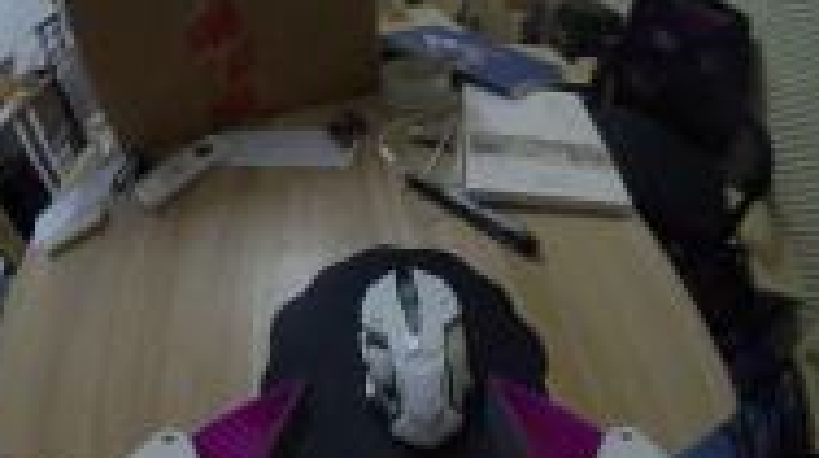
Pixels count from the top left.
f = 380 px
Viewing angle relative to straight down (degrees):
44 degrees
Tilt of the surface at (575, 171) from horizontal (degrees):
1 degree
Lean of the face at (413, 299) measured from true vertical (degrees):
80 degrees
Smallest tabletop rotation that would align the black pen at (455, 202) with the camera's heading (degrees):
45 degrees
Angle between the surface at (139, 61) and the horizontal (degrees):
89 degrees
